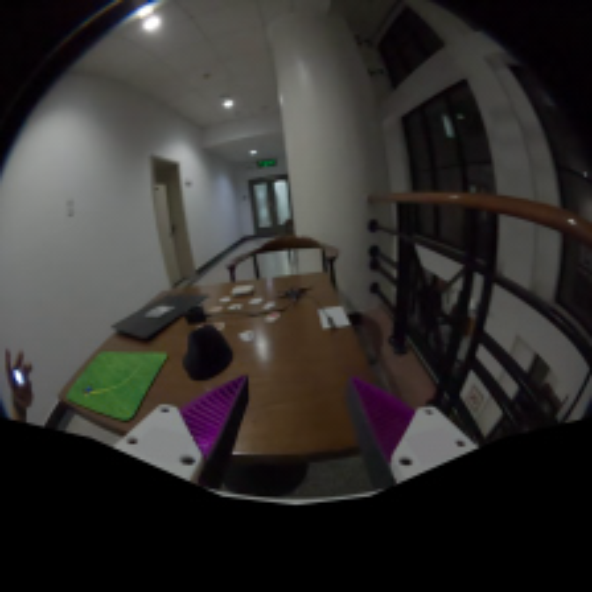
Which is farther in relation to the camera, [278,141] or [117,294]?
[278,141]

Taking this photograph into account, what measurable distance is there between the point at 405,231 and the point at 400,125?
534.9cm

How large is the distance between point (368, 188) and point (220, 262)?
3.709 metres

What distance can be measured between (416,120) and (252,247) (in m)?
5.285

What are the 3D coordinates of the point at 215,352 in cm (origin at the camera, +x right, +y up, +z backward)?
(-14.9, -10.6, -40.0)

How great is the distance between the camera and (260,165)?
19.344ft

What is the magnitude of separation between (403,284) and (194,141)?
432.2 centimetres

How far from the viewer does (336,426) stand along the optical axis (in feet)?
0.866

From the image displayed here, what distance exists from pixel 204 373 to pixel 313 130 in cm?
166.8

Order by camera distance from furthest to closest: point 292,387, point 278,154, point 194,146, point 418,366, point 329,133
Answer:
point 278,154 > point 194,146 > point 329,133 > point 418,366 > point 292,387

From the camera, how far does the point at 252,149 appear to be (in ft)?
15.383

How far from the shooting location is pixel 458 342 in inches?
26.38

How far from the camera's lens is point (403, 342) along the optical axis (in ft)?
4.238

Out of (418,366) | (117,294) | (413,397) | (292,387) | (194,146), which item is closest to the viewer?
(292,387)

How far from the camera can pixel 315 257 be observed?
6.219ft

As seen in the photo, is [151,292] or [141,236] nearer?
[141,236]

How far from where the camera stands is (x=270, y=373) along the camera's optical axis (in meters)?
0.381

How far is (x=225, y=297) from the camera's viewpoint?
0.745m

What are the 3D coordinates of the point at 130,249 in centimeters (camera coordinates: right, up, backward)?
(-181.9, 49.9, -202.0)

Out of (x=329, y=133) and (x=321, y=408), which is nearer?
(x=321, y=408)

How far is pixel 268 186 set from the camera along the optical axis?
6181 mm

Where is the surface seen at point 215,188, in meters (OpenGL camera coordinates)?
(-1.806, 2.369, -4.553)

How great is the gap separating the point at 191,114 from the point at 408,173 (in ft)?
16.326
